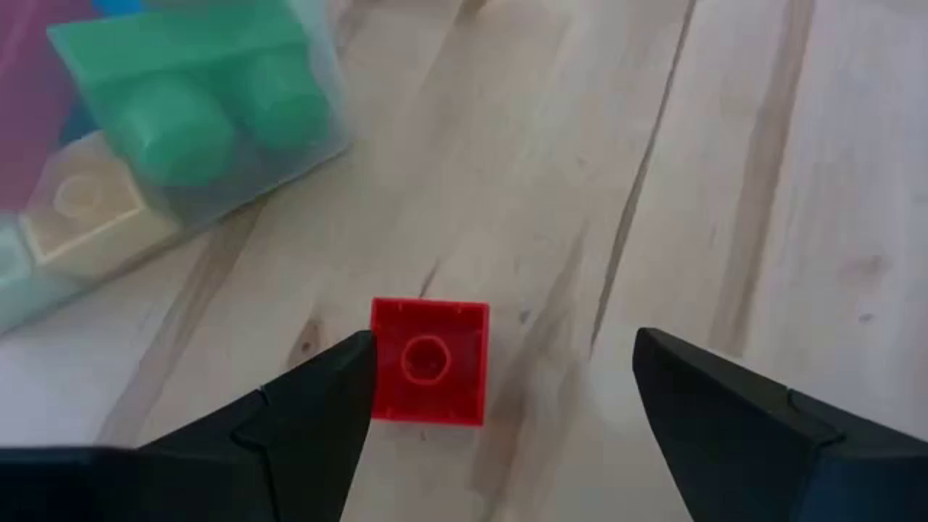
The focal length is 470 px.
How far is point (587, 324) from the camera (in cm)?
15.0
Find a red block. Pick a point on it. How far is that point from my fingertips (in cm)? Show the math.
Where the fingertips would meet: at (511, 347), depth ≈ 11.0 cm
Red block: at (429, 332), depth ≈ 12.8 cm
Forward = object depth − fingertip depth = 12.8 − 11.0 = 1.8 cm
Right of the fingertips ≈ -2.0 cm
Down from the fingertips ≈ -0.1 cm
Distance = √(forward² + right² + down²) = √(1.8² + (-2.0)² + (-0.1)²) = 2.7 cm
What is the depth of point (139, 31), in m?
0.129
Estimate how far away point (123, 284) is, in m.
0.155
